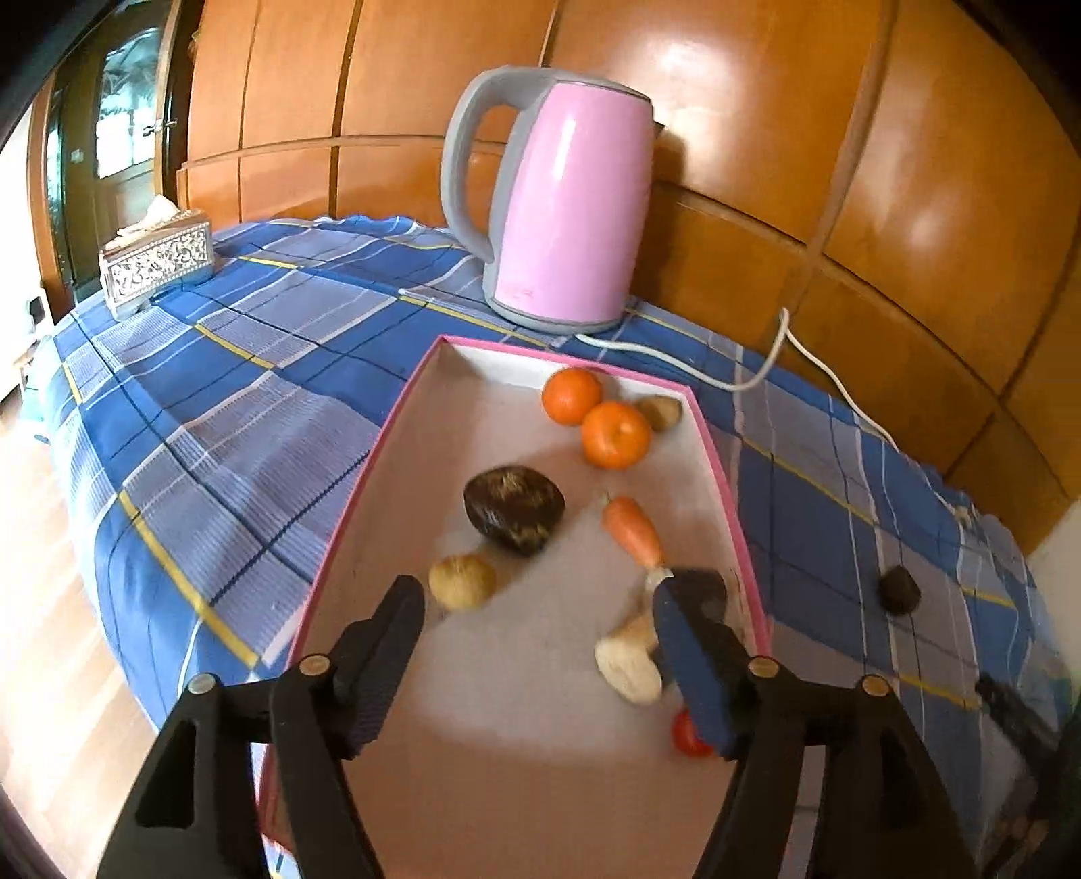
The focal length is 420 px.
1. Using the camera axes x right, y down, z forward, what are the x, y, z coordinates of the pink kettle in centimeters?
1.7, -18.5, 31.7
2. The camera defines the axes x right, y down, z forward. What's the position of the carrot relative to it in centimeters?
4.4, 2.5, 20.6
